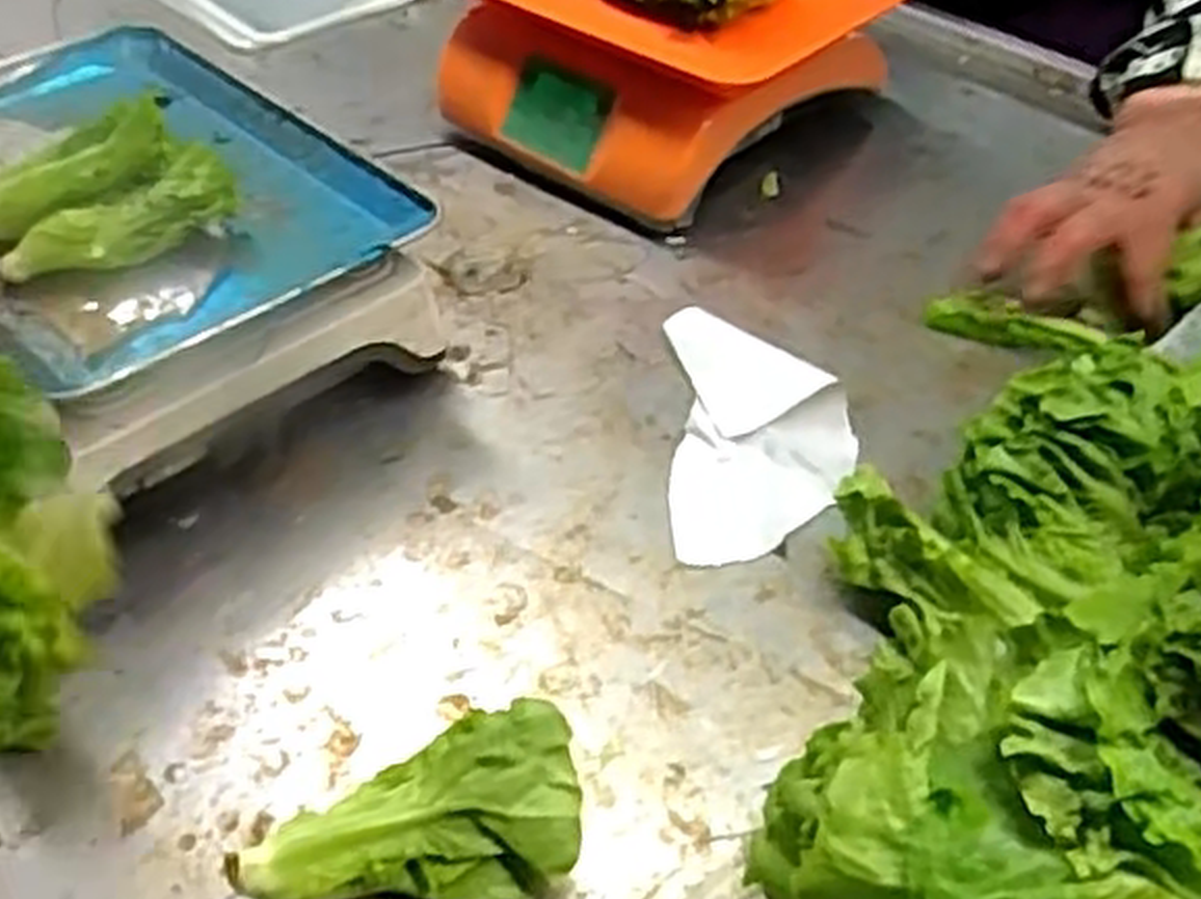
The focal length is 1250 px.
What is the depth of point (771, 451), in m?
0.683
